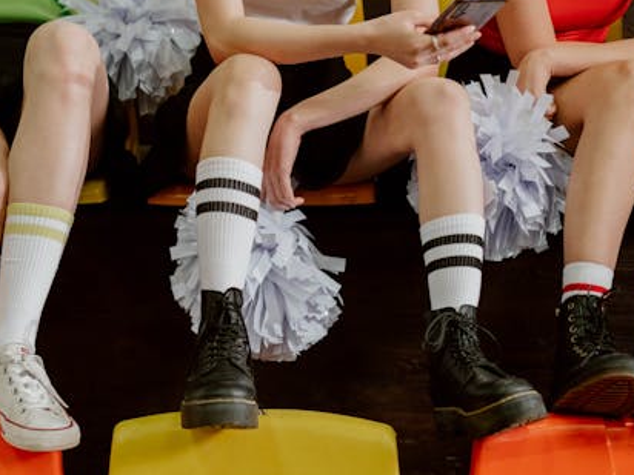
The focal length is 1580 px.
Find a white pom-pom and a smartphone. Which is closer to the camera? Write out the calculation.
White pom-pom: pixel (516, 166), depth ≈ 268.1 cm
Smartphone: pixel (468, 13), depth ≈ 243.7 cm
Depths: 243.7 < 268.1
Closer: smartphone
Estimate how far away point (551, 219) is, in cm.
275.1
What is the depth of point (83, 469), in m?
3.088
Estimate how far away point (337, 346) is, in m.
2.988
